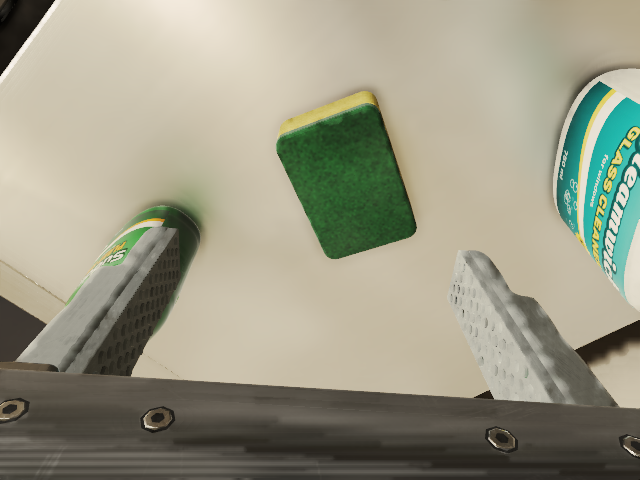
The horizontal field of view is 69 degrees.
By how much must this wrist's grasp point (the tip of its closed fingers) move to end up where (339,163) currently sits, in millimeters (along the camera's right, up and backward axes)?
(13, 54, -118)

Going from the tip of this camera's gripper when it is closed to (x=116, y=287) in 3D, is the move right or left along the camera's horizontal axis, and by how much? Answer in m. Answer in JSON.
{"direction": "left", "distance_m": 0.051}

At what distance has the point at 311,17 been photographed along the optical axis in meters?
0.267

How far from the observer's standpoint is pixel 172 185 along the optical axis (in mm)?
329

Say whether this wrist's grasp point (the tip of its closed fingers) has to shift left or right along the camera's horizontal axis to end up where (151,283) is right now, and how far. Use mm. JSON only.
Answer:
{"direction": "left", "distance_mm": 46}

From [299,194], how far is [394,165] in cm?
6.1

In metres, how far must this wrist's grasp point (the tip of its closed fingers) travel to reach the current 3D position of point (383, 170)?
0.136

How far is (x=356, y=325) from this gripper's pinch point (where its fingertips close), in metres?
0.247

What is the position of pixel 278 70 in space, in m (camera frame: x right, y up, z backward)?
(-0.025, 0.103, -0.283)

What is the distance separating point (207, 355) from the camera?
425 millimetres

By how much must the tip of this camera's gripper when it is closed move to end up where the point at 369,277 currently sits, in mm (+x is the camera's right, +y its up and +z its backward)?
(40, -21, -207)

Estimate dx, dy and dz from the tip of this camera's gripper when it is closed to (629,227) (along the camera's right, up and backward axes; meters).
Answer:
(0.152, 0.014, -0.064)

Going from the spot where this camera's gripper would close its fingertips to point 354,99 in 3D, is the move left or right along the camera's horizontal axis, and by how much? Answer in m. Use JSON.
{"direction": "right", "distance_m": 0.021}

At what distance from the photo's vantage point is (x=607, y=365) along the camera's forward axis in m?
0.426

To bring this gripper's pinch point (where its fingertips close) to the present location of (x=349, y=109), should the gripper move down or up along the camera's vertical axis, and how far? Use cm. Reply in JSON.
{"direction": "up", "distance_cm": 8.3}

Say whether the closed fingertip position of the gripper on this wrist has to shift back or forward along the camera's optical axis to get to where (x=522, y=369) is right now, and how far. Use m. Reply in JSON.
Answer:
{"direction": "back", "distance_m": 0.055}

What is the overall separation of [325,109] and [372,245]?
9.4cm

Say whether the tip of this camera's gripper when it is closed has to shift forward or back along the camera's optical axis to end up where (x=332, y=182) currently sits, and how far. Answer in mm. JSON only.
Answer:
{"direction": "forward", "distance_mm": 125}

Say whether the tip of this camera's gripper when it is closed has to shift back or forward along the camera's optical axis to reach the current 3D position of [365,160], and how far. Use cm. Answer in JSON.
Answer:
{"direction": "forward", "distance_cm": 11.6}

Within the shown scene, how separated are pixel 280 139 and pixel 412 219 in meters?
0.099
